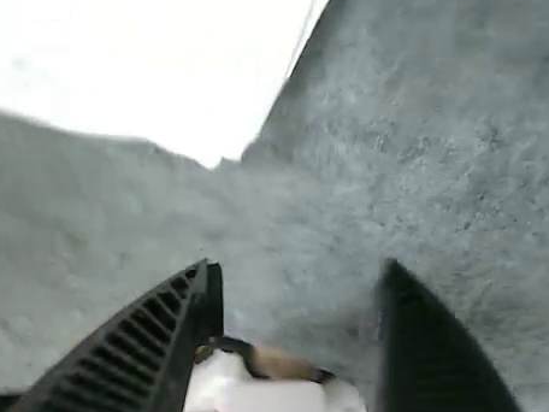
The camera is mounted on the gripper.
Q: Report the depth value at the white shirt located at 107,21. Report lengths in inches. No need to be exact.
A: 6 in.
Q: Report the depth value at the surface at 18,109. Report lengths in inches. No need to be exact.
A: 7 in.
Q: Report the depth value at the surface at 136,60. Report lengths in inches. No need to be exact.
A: 7 in.
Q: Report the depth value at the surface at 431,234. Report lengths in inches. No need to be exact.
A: 8 in.
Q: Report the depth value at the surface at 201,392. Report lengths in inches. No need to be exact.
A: 9 in.
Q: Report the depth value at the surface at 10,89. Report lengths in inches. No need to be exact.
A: 7 in.
